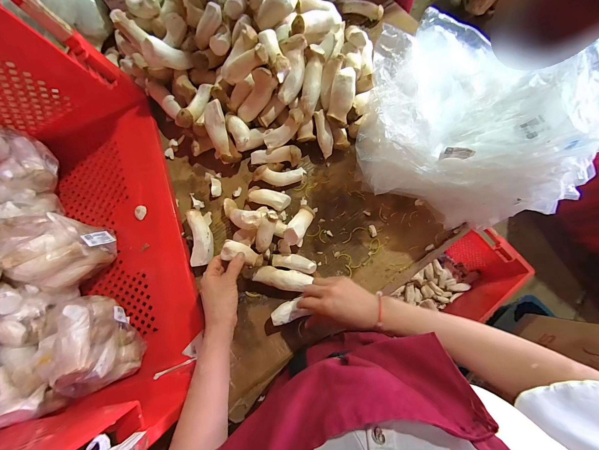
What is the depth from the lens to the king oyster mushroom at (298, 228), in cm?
49.9
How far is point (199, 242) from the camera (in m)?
0.503
